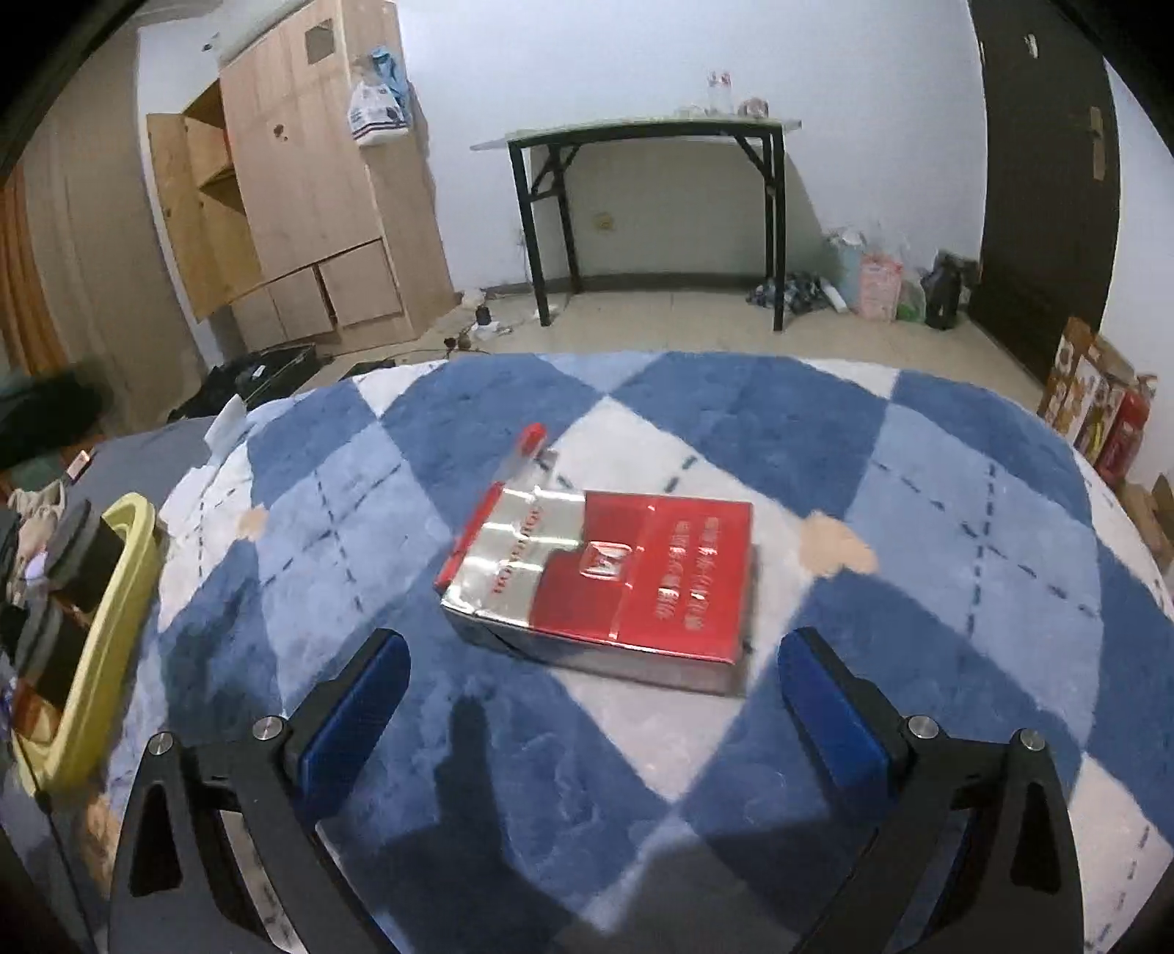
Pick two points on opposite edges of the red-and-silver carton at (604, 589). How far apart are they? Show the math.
Real span ≈ 6.3 cm
Edge pixels: (576, 667), (639, 494)
Apparent span = √((639 - 576)² + (667 - 494)²) = 184 px
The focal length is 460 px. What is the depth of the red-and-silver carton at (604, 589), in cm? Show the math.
Depth = focal length · real span / apparent span = 460 · 6.3 / 184 = 15.8 cm
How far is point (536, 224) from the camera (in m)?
1.72
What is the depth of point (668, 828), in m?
0.10
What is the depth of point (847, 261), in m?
1.41
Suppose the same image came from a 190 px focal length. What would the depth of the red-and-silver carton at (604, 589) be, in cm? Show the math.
Depth = focal length · real span / apparent span = 190 · 6.3 / 184 = 6.5 cm
